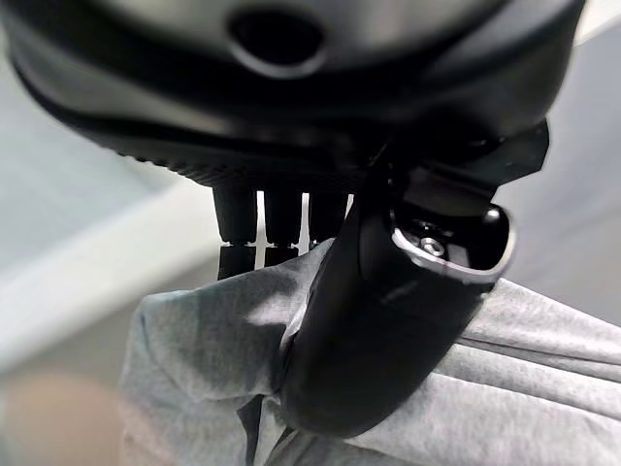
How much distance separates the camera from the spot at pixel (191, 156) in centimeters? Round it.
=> 7
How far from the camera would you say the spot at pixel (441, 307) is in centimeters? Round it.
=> 6
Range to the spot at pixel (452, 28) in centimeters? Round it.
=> 5
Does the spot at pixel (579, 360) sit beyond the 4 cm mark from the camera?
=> Yes.
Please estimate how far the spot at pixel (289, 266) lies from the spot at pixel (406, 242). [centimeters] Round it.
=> 5
